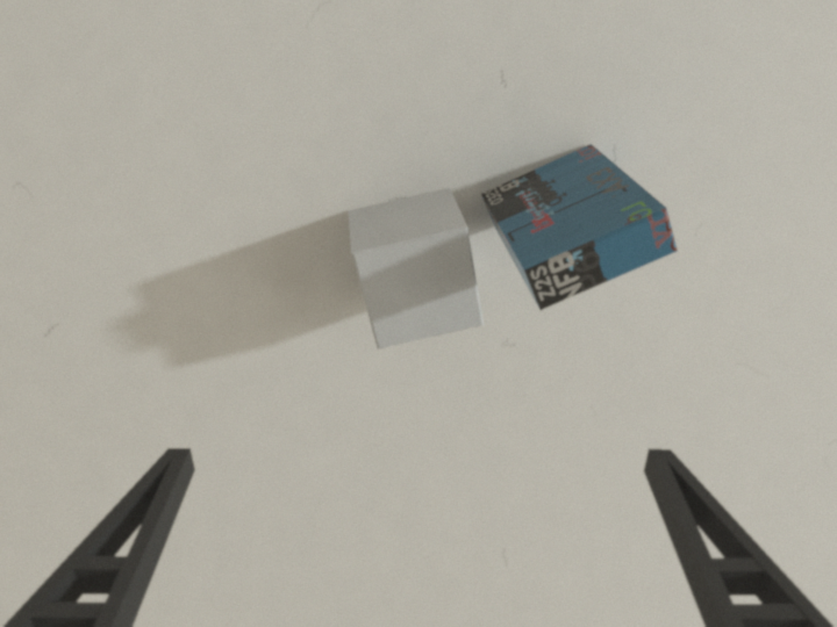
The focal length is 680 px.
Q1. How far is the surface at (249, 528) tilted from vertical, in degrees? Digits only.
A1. 90

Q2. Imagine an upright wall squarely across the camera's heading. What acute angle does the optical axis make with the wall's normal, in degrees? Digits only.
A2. 59

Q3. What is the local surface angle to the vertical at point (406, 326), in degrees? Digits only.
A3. 90

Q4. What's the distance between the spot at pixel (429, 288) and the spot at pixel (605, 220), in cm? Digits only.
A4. 5

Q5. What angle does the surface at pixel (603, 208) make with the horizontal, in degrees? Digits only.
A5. 90

